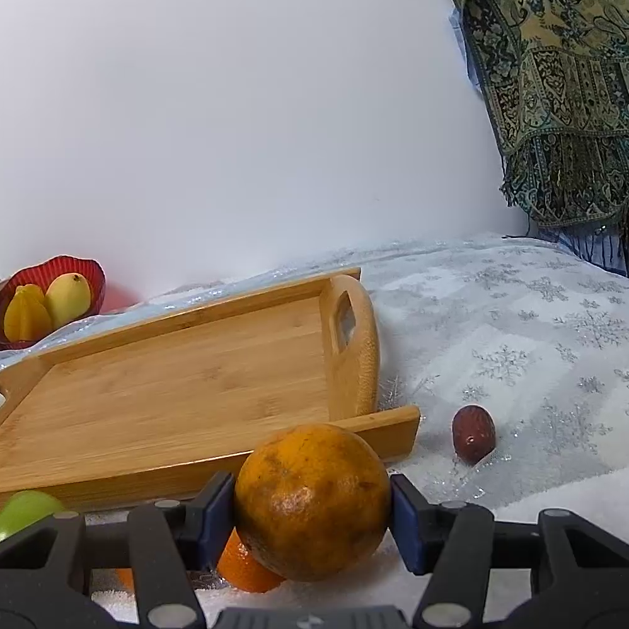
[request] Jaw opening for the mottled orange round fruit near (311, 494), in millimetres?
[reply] 45 millimetres
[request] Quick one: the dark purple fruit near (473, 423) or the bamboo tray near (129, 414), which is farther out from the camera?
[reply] the bamboo tray
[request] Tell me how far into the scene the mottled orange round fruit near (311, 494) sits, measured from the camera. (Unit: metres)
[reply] 0.118 metres
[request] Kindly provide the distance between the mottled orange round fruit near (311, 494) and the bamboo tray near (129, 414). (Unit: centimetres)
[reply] 23.3 centimetres
